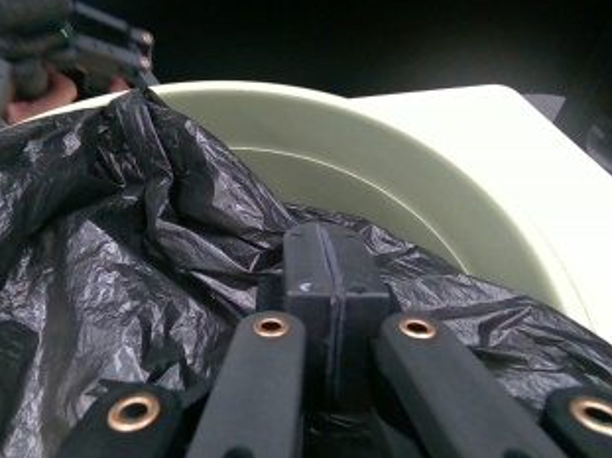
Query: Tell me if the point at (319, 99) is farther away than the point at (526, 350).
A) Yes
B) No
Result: A
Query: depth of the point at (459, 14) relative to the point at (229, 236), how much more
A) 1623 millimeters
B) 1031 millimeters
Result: B
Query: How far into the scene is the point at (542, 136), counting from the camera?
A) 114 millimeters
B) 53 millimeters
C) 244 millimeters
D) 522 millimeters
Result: D
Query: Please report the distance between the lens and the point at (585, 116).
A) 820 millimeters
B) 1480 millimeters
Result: B
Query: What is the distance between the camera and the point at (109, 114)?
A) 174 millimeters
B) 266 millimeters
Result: A
